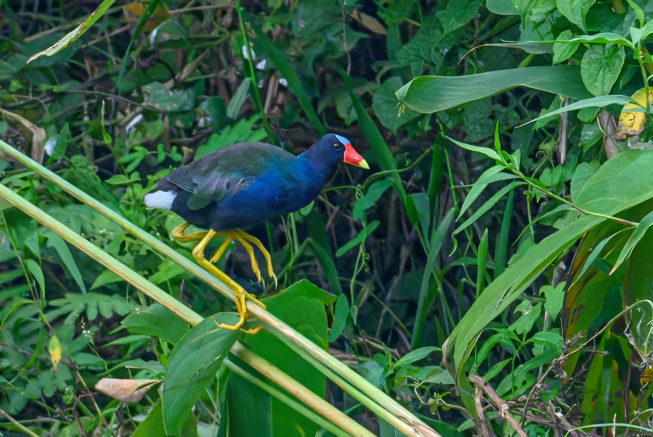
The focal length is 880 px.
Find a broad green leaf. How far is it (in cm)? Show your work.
Position in the image: (490, 85)
Endpoints: (398, 95), (580, 77)
Size in the image = √((580 − 398)² + (95 − 77)²) = 183 px
True size ≈ 22.2 cm
Distance from the camera = focal length × true size ÷ size in the image = 880 × 22.2 ÷ 183 = 106.8 cm
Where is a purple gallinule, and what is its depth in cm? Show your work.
Position in the image: (247, 196)
Endpoints: (172, 234), (350, 145)
Size in the image = √((350 − 172)² + (234 − 145)²) = 199 px
True size ≈ 25.5 cm
Distance from the camera = focal length × true size ÷ size in the image = 880 × 25.5 ÷ 199 = 112.8 cm
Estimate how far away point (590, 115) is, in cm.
113.5
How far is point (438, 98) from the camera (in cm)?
105.4
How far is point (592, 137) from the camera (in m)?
1.171
